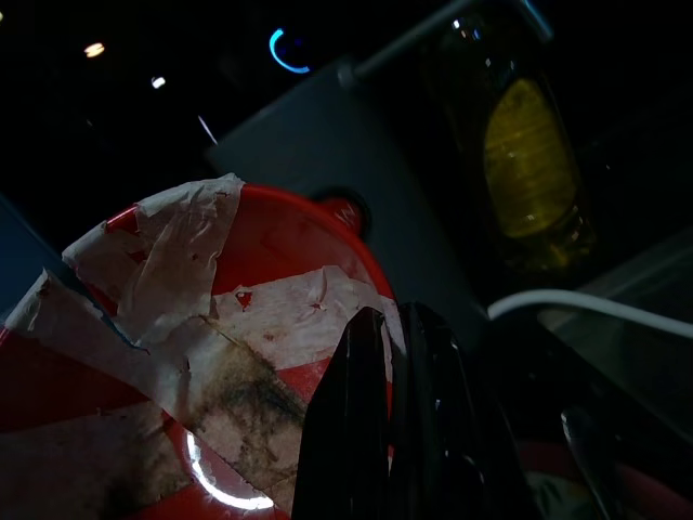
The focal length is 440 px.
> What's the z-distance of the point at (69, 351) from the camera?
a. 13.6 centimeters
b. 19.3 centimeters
a.
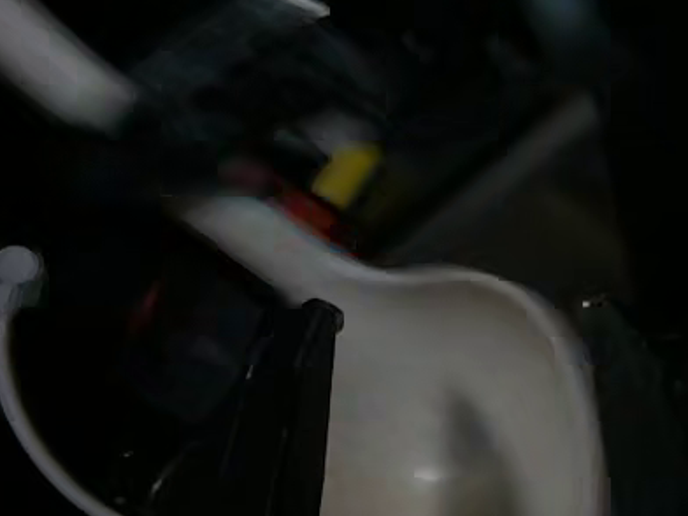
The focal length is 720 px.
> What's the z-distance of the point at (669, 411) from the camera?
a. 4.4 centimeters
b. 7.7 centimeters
b.
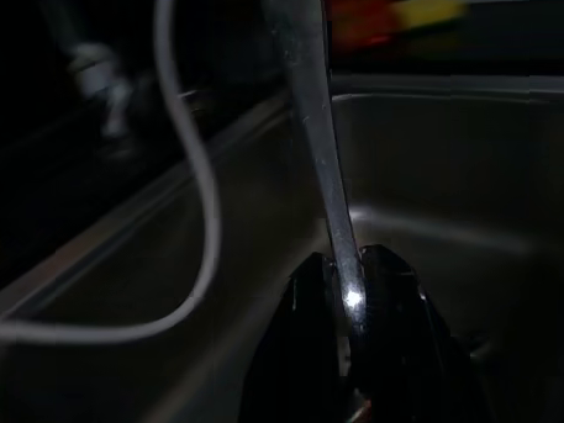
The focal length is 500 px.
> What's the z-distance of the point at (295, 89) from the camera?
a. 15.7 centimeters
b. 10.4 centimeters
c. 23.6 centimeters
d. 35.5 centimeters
b.
